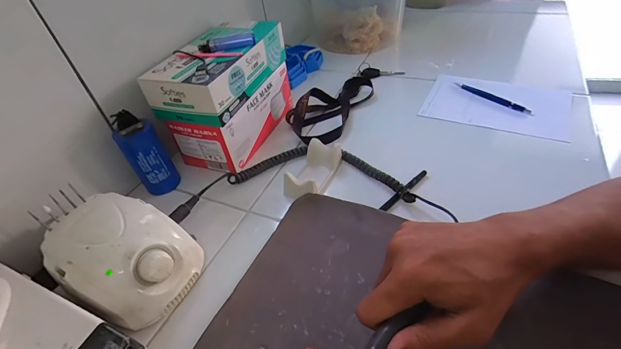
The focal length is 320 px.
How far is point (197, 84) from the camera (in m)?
0.446
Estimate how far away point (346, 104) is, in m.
0.561
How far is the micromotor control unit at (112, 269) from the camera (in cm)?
33.7
